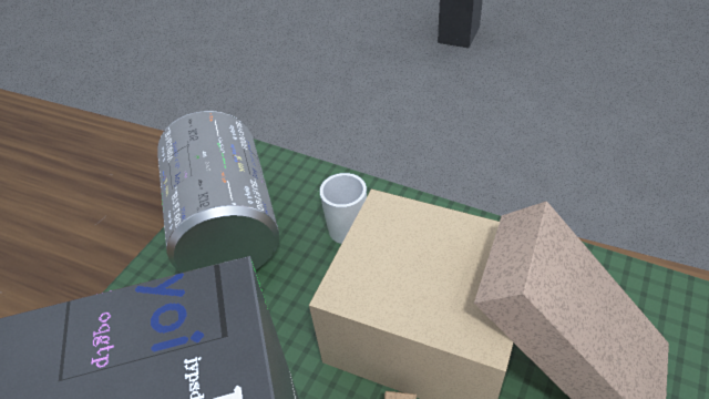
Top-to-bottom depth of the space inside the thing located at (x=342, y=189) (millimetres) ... 41
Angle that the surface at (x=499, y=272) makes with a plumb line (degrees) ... 47
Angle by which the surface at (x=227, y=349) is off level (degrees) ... 0
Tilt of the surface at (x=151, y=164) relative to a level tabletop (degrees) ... 0
